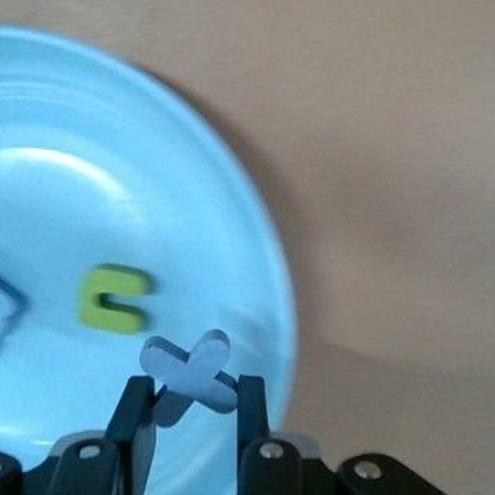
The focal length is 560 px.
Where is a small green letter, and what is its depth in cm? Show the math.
Location: (104, 281)
Opposite edges: (109, 330), (118, 267)
Span in pixels = √((118 − 109)² + (330 − 267)²) = 64 px
Real span ≈ 2.3 cm
Distance from the camera = focal length × real span / span in pixels = 560 × 2.3 / 64 = 20.1 cm
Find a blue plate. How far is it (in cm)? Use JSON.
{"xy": [12, 151], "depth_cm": 20.0}
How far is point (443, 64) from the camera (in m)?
0.18
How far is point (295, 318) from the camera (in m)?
0.21
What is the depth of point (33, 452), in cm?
22.0
